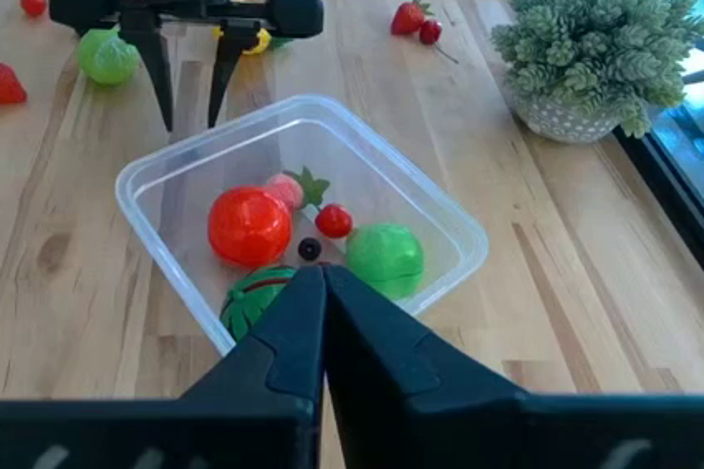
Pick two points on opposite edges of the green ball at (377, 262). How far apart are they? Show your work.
Actual span ≈ 4.4 cm
Edges: (347, 262), (423, 262)
Span in pixels = 423 - 347 = 76 px
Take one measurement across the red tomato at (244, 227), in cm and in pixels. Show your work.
Actual span ≈ 5.1 cm
Edges: (209, 227), (290, 227)
Span in pixels = 290 - 209 = 81 px
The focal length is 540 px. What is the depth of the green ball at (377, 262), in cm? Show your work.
Depth = focal length × actual span / span in pixels = 540 × 4.4 / 76 = 31.3 cm
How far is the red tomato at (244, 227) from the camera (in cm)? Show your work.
Depth = focal length × actual span / span in pixels = 540 × 5.1 / 81 = 34.0 cm
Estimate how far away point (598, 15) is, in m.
0.406
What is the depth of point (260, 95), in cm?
49.0
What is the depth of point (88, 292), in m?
0.339
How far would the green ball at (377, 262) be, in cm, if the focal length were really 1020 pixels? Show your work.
Depth = focal length × actual span / span in pixels = 1020 × 4.4 / 76 = 59.1 cm
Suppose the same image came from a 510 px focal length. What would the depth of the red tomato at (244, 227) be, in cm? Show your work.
Depth = focal length × actual span / span in pixels = 510 × 5.1 / 81 = 32.1 cm
